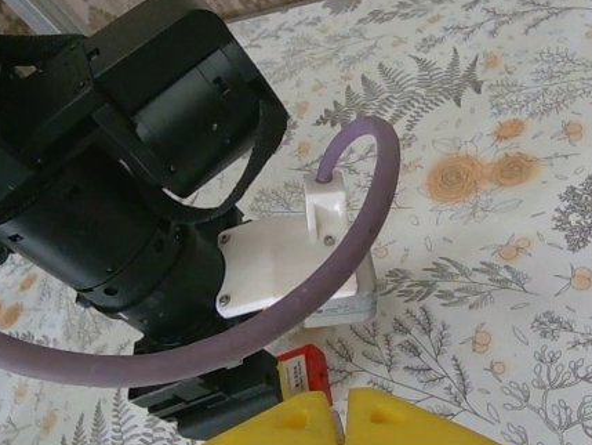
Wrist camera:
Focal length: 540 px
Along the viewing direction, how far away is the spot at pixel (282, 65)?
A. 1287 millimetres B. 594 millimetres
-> B. 594 millimetres
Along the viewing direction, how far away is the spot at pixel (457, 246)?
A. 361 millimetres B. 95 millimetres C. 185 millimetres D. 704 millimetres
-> A. 361 millimetres
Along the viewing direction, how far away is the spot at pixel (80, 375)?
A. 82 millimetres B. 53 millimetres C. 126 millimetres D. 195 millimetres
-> C. 126 millimetres
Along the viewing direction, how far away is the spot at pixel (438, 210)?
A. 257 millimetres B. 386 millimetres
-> B. 386 millimetres
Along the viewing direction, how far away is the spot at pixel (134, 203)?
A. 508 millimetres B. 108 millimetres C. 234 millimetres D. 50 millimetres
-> C. 234 millimetres
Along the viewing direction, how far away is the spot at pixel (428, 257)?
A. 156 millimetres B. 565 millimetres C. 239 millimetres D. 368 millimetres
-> D. 368 millimetres
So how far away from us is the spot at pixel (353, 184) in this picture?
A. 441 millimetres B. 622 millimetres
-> A. 441 millimetres
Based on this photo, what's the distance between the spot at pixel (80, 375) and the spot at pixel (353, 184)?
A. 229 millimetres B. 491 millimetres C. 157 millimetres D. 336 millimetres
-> D. 336 millimetres
